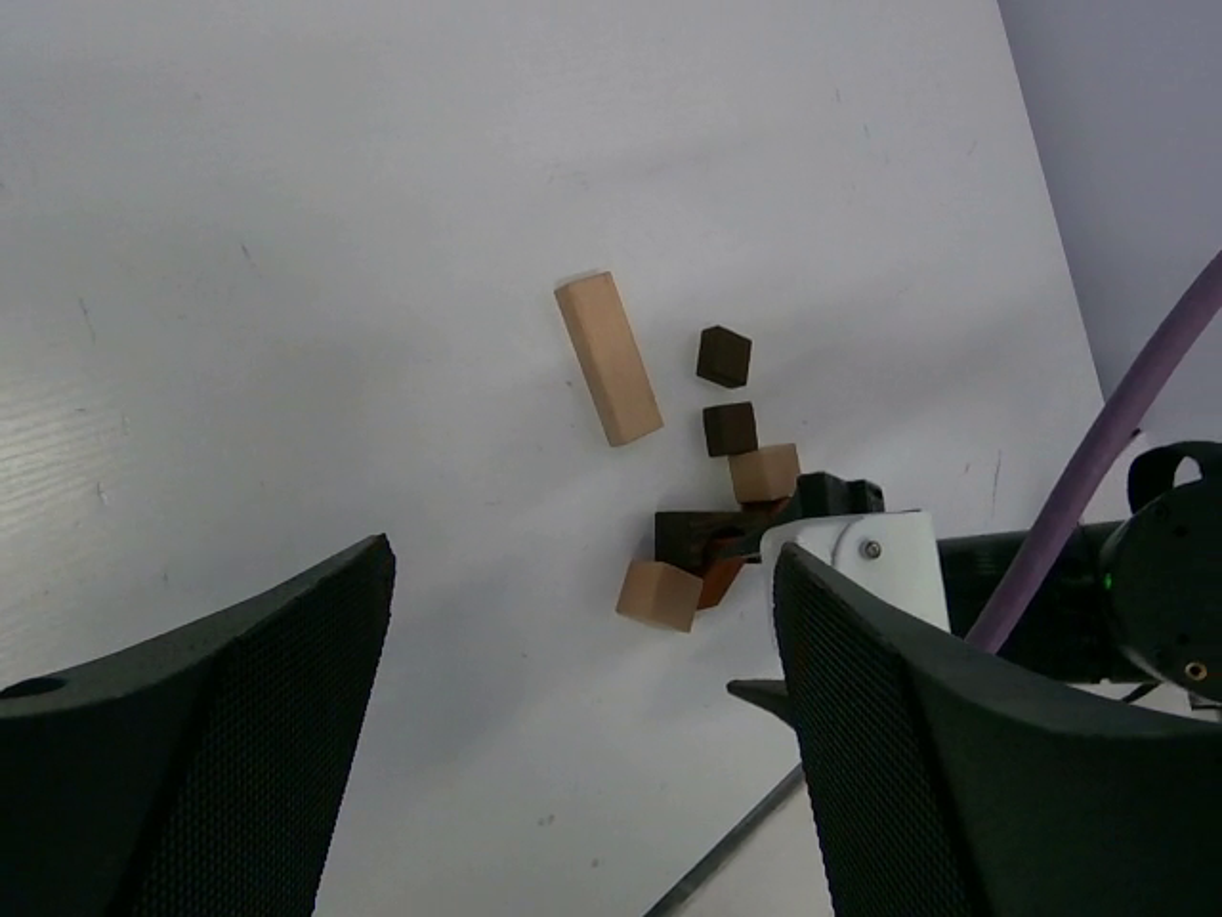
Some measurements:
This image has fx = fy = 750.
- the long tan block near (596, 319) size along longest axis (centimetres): 9.0
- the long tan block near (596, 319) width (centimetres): 3.2
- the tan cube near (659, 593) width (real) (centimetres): 4.2
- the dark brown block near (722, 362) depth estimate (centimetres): 44.4
